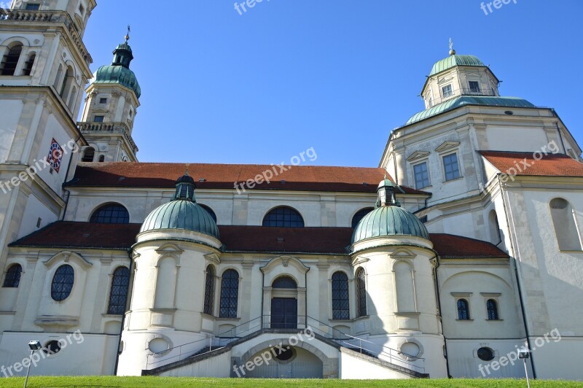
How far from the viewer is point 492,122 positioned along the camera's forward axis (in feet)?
95.7

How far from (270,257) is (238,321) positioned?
358 centimetres

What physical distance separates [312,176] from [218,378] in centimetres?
1713

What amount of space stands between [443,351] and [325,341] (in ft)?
19.5

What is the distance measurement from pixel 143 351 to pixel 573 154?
28986mm

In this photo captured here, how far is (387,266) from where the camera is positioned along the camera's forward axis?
70.7ft

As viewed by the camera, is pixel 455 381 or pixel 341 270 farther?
pixel 341 270

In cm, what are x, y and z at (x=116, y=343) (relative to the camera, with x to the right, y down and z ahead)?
(-843, 720, 2173)

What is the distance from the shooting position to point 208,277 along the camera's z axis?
74.2ft

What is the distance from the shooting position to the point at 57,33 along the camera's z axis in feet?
93.0

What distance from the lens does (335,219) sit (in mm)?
28469

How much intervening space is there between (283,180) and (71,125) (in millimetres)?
14210

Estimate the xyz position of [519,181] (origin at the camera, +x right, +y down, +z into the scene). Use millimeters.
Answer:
(12338, -651, 24484)

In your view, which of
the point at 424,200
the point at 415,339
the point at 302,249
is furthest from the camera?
the point at 424,200

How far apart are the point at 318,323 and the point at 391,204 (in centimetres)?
754

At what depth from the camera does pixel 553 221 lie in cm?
2395

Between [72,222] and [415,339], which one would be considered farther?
[72,222]

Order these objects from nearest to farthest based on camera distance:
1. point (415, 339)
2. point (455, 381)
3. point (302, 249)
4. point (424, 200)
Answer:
point (455, 381) → point (415, 339) → point (302, 249) → point (424, 200)

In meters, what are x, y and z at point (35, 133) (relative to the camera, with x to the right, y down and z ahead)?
(-14.30, -3.40, 25.23)

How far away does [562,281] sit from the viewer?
22500 mm

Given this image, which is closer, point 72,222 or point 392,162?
point 72,222

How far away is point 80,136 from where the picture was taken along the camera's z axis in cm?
3064

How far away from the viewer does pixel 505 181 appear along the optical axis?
24.5 m
